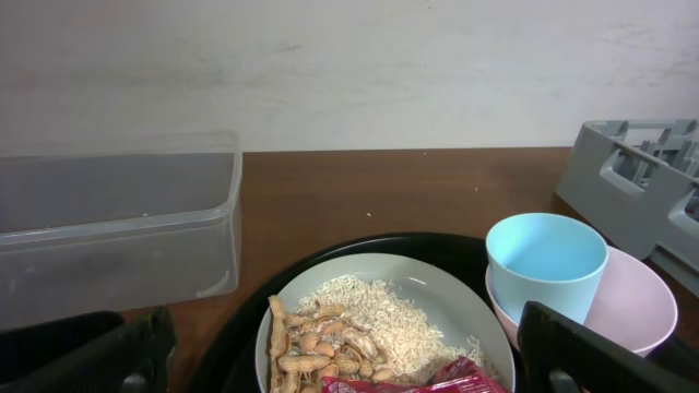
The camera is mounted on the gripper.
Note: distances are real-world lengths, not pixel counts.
distance from the spot at (154, 178) to the spot at (436, 150)? Tell me briefly.
Answer: Close to 17 inches.
At which pixel can you see a plate, and how far away, in inches? It may not be in the frame, in which case answer None.
Answer: (459, 285), 12 inches
How far does the spot at (43, 230) lie from the point of view of this shot? Answer in a sentence.
Answer: The depth is 10 inches.
